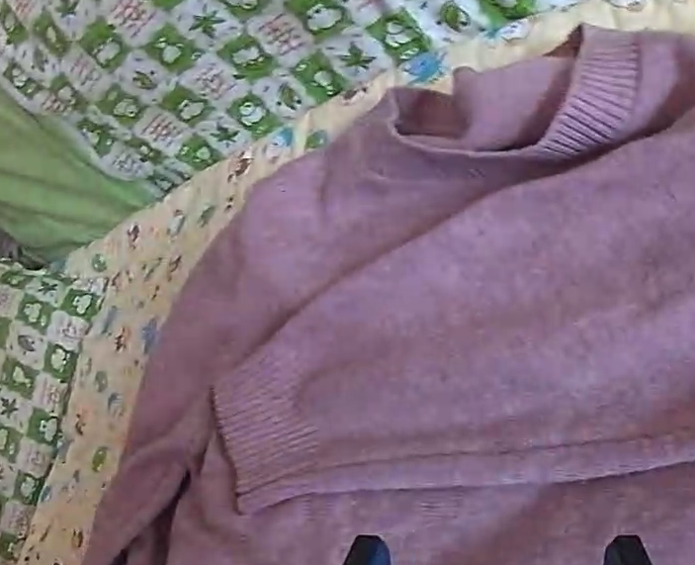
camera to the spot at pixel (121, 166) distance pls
Close to 57.0 cm.
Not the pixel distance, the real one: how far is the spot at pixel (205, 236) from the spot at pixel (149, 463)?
~24.9 cm
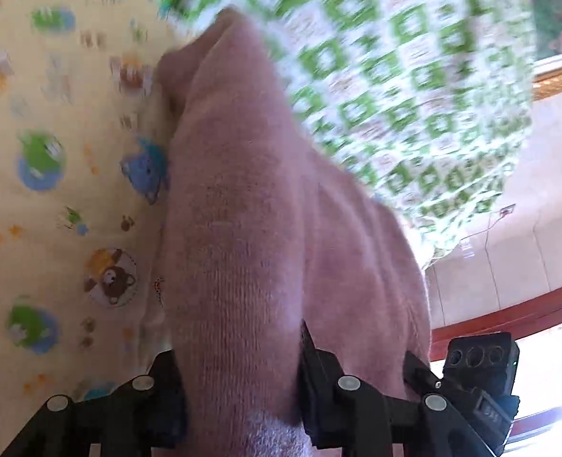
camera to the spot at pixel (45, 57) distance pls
Close to 10.0 cm.
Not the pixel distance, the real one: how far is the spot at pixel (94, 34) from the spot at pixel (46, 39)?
~3.3 cm
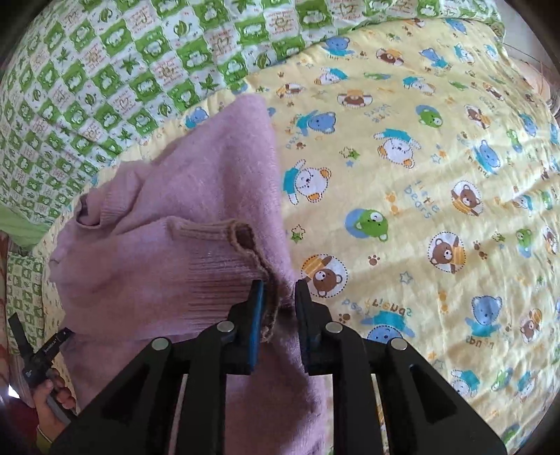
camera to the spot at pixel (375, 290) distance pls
Close to 12.5 cm.
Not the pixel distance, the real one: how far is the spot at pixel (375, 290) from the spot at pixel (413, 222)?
~5.3 cm
